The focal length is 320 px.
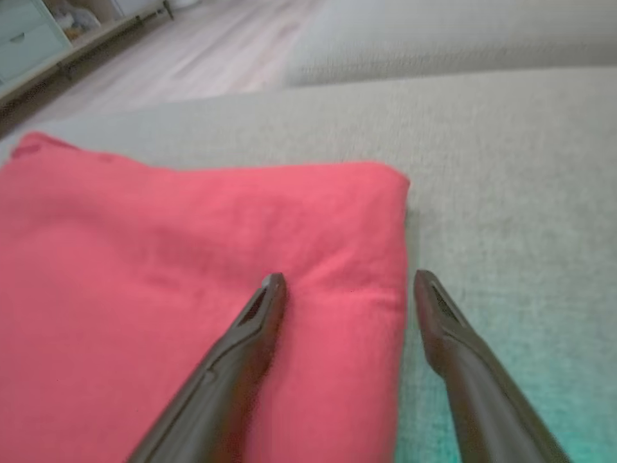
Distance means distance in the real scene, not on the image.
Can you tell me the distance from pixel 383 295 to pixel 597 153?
13.0 cm

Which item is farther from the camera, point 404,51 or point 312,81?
point 312,81

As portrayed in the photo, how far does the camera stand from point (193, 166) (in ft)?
0.710

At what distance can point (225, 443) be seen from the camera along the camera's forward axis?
6.2 centimetres

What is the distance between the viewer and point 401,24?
40.2 cm

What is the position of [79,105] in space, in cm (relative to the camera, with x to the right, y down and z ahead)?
(-112.4, -62.0, 171.0)

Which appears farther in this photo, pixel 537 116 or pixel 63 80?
pixel 63 80

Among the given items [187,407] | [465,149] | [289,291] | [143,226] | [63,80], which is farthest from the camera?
[63,80]

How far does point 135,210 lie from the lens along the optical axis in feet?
0.420

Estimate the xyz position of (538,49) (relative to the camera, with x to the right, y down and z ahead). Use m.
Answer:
(0.248, -0.198, 0.325)

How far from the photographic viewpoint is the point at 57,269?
0.126 meters

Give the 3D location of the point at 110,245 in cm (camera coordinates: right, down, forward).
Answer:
(-7.3, 0.6, 12.6)

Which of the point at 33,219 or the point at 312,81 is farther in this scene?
the point at 312,81

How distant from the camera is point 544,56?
324 mm

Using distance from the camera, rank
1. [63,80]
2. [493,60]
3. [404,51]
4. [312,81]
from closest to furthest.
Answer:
[493,60] < [404,51] < [312,81] < [63,80]

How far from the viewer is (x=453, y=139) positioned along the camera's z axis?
16.8 centimetres

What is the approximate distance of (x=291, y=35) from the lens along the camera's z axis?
1.663 m

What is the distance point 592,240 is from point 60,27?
8.896 ft

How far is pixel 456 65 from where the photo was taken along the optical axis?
0.359m

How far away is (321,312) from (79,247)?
0.321 feet

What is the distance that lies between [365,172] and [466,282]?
0.058m

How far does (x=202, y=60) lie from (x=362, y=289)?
1925mm

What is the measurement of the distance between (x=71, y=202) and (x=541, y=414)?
0.598ft
